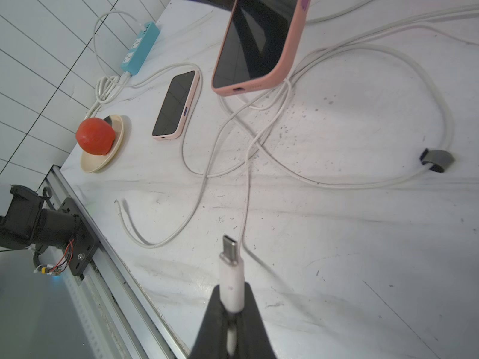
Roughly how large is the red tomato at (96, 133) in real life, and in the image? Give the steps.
Real span: about 7.8 cm
Opposite edges: (89, 153), (101, 119)
Apparent span = sqrt((101 - 89)^2 + (153 - 119)^2) = 36 px
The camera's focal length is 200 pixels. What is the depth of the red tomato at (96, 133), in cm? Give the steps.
Distance = focal length * real span / apparent span = 200 * 7.8 / 36 = 43.3 cm
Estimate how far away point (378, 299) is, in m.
0.174
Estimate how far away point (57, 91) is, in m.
0.573
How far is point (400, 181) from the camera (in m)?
0.193
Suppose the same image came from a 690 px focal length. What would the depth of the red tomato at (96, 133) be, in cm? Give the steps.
Distance = focal length * real span / apparent span = 690 * 7.8 / 36 = 149.5 cm
